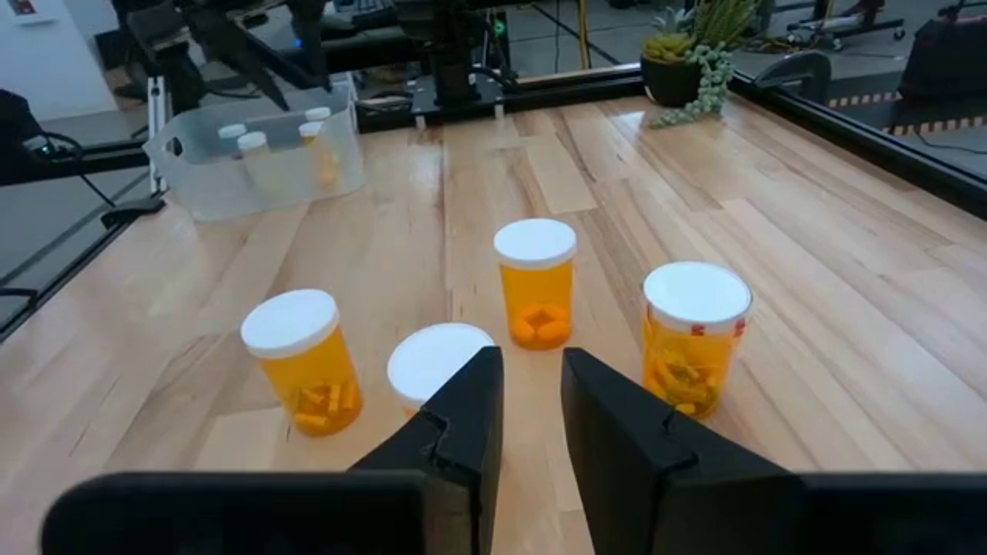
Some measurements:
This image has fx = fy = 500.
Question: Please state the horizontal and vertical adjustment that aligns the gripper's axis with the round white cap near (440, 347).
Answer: left by 3.0 cm; down by 4.3 cm

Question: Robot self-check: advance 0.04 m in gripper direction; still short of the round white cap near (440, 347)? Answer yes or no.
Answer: yes

